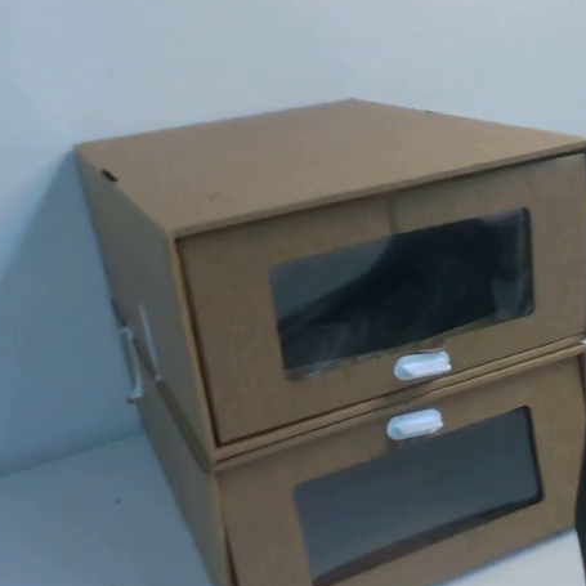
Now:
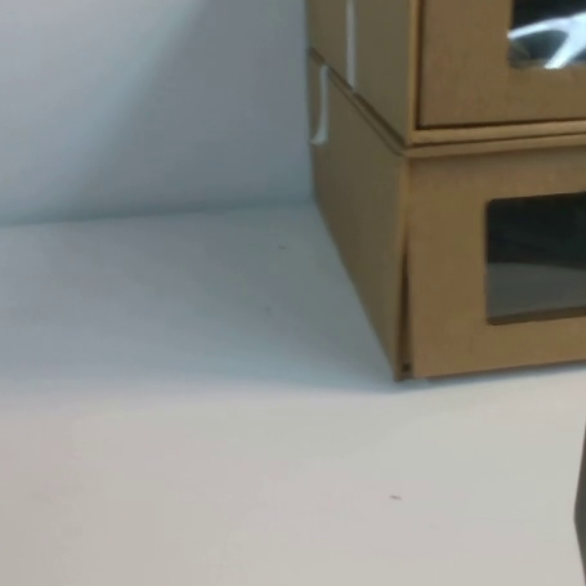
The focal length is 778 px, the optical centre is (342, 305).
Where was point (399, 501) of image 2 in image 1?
out of view
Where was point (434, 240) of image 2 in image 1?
[253, 530]
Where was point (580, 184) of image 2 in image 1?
[370, 452]
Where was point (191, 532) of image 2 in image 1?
out of view
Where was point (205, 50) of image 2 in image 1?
[10, 323]
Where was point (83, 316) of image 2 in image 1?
out of view
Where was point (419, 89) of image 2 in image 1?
[213, 415]
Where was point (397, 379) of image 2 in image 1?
out of view
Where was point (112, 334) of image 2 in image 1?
out of view
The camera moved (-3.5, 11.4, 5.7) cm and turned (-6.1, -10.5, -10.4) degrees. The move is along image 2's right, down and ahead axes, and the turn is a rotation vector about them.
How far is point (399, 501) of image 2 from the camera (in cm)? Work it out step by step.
Match in image 1: out of view, so can't triangulate
Estimated depth ≈ 37.0 cm
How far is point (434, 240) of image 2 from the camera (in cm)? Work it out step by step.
Match in image 1: (253, 530)
Lens distortion: small
Corrected for the turn = (253, 530) rotated by (6.1, 10.5, 10.4) degrees = (365, 435)
Disparity in y = 435 - 240 = 195 px
Pixels from centre = 435 - 305 = 130 px
Depth = (focal length × move down - pixels from centre × move ahead) / disparity = (778 × 11.4 - 130 × 5.7) / 195 = (8869.2 - 741) / 195 = 8128.2 / 195 = 41.7 cm
